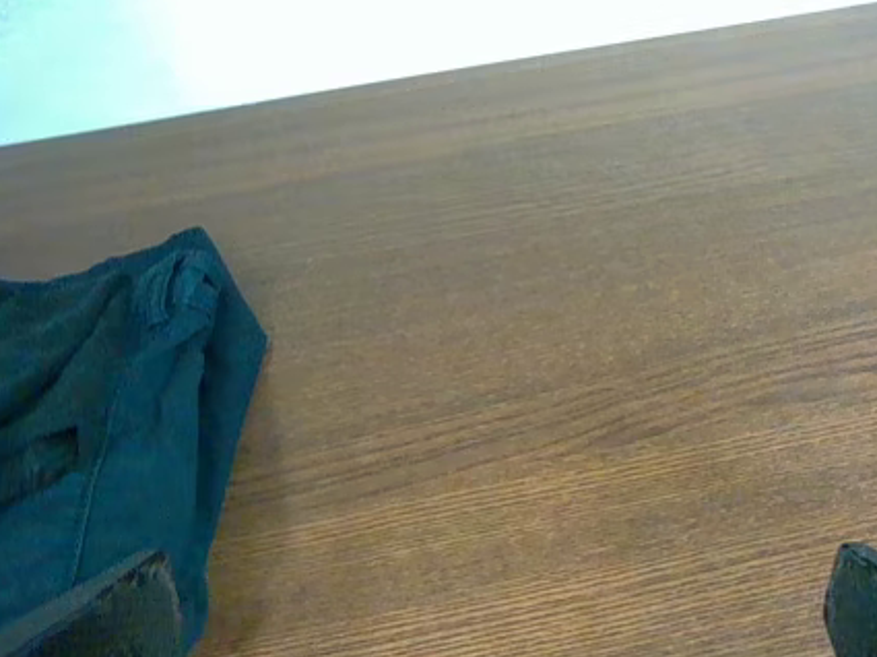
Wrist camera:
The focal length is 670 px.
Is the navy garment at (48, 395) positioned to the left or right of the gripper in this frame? left
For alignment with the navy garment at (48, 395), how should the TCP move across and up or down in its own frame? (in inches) left: 6.9, then down: 2.2
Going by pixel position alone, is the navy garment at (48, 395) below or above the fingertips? above
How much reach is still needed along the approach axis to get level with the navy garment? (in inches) 5.8
